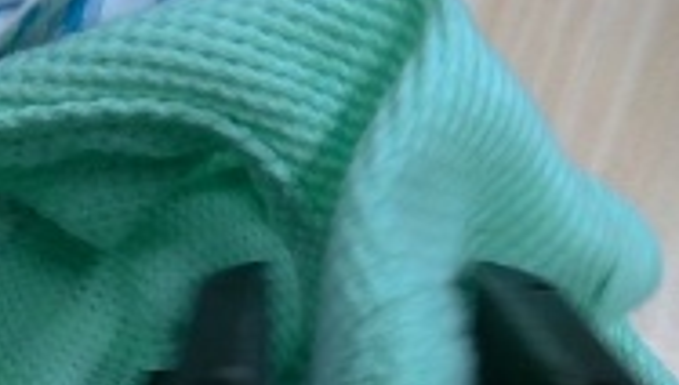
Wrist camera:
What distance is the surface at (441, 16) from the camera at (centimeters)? Looking through the camera, the surface at (441, 16) is about 10.4 centimeters away.
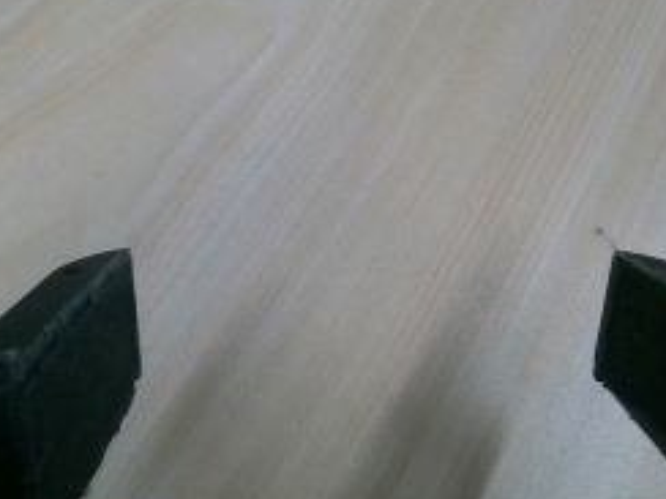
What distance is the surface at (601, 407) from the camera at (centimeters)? Looking through the camera, the surface at (601, 407) is about 12.7 centimeters away.
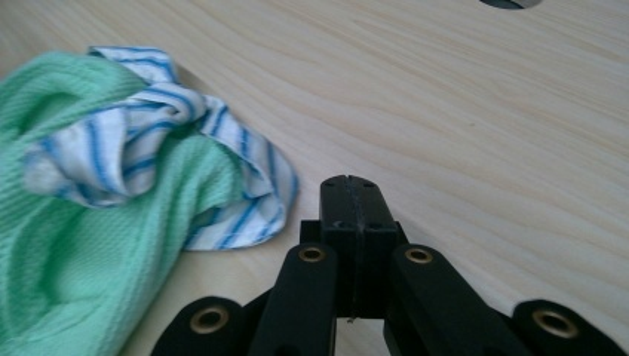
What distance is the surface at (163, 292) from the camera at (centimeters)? Looking through the camera, the surface at (163, 292) is about 12.2 centimeters away.
